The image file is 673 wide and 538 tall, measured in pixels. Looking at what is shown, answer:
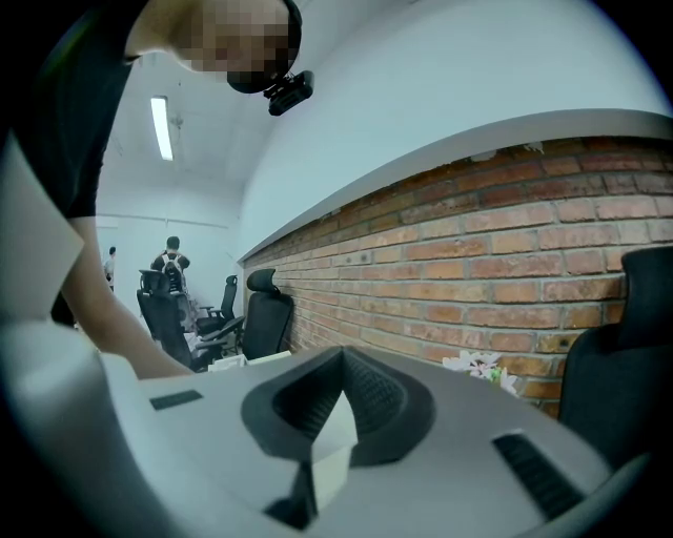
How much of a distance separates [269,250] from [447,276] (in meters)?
1.571

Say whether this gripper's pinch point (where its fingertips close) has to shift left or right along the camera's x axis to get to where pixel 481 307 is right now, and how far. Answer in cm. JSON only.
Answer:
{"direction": "right", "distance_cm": 35.0}

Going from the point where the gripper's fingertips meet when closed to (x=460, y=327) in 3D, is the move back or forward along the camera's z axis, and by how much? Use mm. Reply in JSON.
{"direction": "forward", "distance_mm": 231}

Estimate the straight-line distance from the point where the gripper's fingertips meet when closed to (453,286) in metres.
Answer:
0.398

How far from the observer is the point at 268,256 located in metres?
1.581

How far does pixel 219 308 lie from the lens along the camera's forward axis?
8.842ft

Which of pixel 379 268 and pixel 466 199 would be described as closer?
pixel 466 199

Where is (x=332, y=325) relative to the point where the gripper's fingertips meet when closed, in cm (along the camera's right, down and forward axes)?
(-2.6, 21.8, 61.7)

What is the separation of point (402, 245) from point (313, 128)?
2.696 feet

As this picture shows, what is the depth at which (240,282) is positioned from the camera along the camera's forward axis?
117.40 inches

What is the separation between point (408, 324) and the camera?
450 mm

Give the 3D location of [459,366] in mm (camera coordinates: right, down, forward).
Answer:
(271, 224, 275)

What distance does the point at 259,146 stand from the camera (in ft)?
6.549

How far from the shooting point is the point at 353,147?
0.468 metres

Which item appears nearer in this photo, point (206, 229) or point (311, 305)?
point (311, 305)

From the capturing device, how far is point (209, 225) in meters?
2.610

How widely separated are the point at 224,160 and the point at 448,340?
12.147 ft

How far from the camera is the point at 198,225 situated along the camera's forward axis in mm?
2460

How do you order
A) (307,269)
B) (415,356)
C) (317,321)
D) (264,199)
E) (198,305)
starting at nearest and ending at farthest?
(415,356) < (317,321) < (307,269) < (264,199) < (198,305)

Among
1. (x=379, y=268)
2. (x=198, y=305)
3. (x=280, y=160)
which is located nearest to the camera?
(x=379, y=268)

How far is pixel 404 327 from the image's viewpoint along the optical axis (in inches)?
18.09

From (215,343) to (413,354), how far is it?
138.2 cm

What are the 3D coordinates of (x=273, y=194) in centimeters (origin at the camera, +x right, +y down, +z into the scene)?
(-51.0, -56.7, 111.4)

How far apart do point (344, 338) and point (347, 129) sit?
2.824 feet

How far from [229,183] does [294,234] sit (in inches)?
124.85

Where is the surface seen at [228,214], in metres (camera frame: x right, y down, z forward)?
(-2.346, -1.123, 2.860)

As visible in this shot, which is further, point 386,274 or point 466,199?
point 386,274
